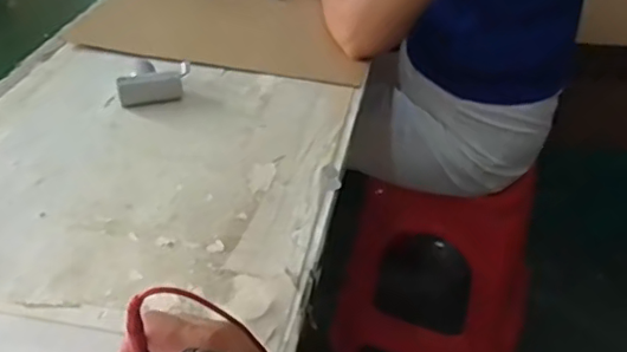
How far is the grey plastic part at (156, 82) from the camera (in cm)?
80.2
